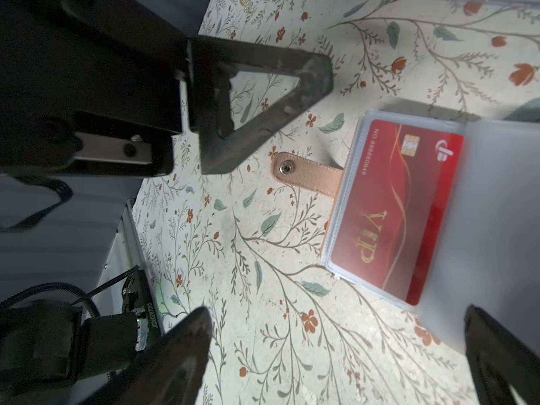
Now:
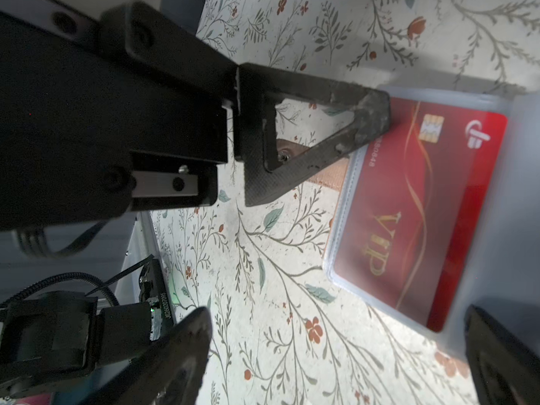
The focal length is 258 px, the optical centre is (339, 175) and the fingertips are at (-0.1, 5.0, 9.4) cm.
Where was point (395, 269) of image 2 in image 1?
[381, 257]
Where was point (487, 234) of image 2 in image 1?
[451, 229]
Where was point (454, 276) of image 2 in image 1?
[427, 260]
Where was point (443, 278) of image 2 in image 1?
[419, 261]
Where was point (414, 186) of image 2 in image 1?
[397, 190]
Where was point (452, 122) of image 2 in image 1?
[425, 141]
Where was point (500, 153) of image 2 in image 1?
[458, 165]
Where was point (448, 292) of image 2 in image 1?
[423, 272]
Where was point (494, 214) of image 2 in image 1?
[456, 213]
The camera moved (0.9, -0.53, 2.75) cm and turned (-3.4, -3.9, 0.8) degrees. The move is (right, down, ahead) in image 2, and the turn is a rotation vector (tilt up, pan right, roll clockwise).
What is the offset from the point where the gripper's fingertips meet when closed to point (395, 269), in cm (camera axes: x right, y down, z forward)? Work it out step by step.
In image 1: (381, 257)
Lens distortion: small
Corrected for the turn = (381, 257) rotated by (3.4, 3.9, -0.8) degrees = (399, 241)
Parallax in y = 241 − 269 = -28 px
Pixels from centre = 241 − 175 = 66 px
Depth = (focal length × move down − pixels from centre × move ahead) / parallax = (258 × (-0.53) − 66 × 2.75) / (-28) = (-136.74 − 181.5) / (-28) = -318.24 / (-28) = 11.4 cm
Right of the camera ≈ 2.5 cm
Down from the camera ≈ 3.9 cm
From the fingertips = (right, down, depth) − fingertips = (2.5, 3.9, 11.4) − (-0.1, 5.0, 9.4) = (2.6, -1.1, 2.0) cm
Would closing now pinch that exact spot? no
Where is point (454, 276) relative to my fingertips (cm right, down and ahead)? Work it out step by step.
In image 1: (427, 260)
Lens distortion: small
Corrected for the turn = (427, 260) rotated by (3.4, 3.9, -0.8) degrees = (446, 244)
Parallax in y = 244 − 276 = -32 px
Pixels from centre = 244 − 175 = 69 px
Depth = (focal length × move down − pixels from centre × move ahead) / parallax = (258 × (-0.53) − 69 × 2.75) / (-32) = (-136.74 − 189.75) / (-32) = -326.49 / (-32) = 10.2 cm
Right of the camera ≈ 4.6 cm
Down from the camera ≈ 3.8 cm
From the fingertips = (right, down, depth) − fingertips = (4.6, 3.8, 10.2) − (-0.1, 5.0, 9.4) = (4.7, -1.2, 0.8) cm
Would closing now pinch that exact spot? maybe
